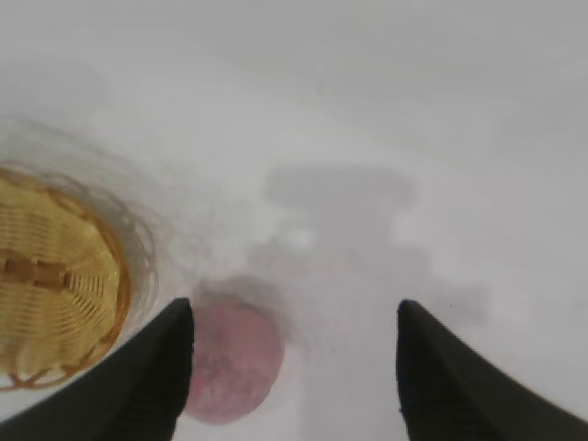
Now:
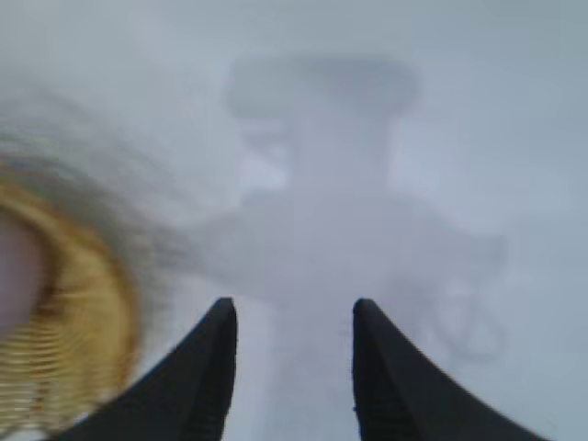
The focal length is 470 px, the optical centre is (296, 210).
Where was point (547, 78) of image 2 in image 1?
[408, 37]
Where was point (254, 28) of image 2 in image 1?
[186, 44]
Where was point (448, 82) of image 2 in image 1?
[336, 54]
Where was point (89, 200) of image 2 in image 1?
[78, 194]
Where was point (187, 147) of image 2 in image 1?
[148, 139]
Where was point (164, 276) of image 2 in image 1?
[143, 244]
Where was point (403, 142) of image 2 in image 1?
[312, 104]
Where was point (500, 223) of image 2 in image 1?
[400, 152]
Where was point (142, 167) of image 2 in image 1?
[116, 161]
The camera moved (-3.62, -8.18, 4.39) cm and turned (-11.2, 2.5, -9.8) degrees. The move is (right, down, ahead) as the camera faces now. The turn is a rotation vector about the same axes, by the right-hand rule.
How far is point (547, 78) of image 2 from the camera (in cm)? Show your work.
Same point in image 1: (408, 37)
Lens distortion: small
With the camera's turn undone = (408, 37) rotated by (11.2, -2.5, 9.8) degrees = (434, -51)
Shift in y = -51 − 78 = -129 px
Pixels from centre = -51 − 210 = -261 px
Depth = (focal length × move down − pixels from centre × move ahead) ÷ shift = (470 × (-8.18) − (-261) × 4.39) ÷ (-129) = (-3844.6 − (-1145.79)) ÷ (-129) = -2698.81 ÷ (-129) = 20.9 cm
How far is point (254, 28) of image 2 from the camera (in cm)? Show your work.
Same point in image 1: (186, 44)
Lens distortion: small
With the camera's turn undone = (186, 44) rotated by (11.2, -2.5, 9.8) degrees = (194, -92)
Shift in y = -92 − 28 = -120 px
Pixels from centre = -92 − 210 = -302 px
Depth = (focal length × move down − pixels from centre × move ahead) ÷ shift = (470 × (-8.18) − (-302) × 4.39) ÷ (-120) = (-3844.6 − (-1325.78)) ÷ (-120) = -2518.82 ÷ (-120) = 21.0 cm
